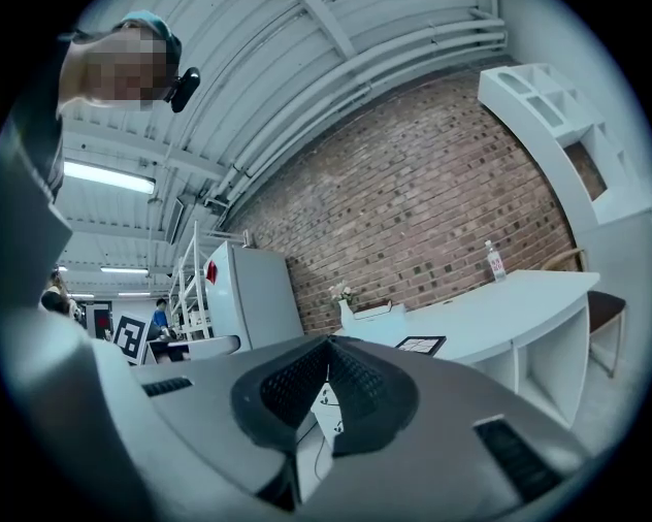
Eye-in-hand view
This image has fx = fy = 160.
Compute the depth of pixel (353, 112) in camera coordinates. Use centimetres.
about 114.9 centimetres

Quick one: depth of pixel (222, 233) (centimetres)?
about 156.8 centimetres

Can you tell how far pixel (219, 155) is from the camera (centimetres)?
about 149.9 centimetres

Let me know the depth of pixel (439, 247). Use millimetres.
about 822 millimetres

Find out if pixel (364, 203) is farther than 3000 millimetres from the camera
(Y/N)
N

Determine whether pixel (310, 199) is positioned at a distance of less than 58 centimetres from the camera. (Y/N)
N

